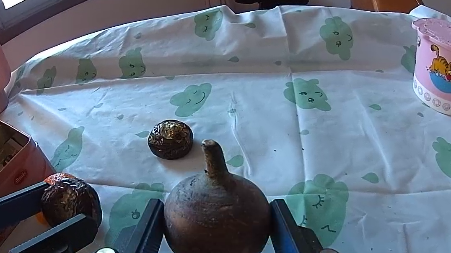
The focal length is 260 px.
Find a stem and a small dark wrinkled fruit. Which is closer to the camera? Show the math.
Stem: at (215, 160), depth ≈ 10.2 cm
Small dark wrinkled fruit: at (170, 138), depth ≈ 20.5 cm
Comparison: 10.2 < 20.5
Answer: stem
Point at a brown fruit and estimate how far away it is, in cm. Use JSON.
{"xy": [217, 215], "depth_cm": 9.4}
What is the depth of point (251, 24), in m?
0.313
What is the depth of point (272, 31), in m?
0.302
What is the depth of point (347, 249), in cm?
12.5
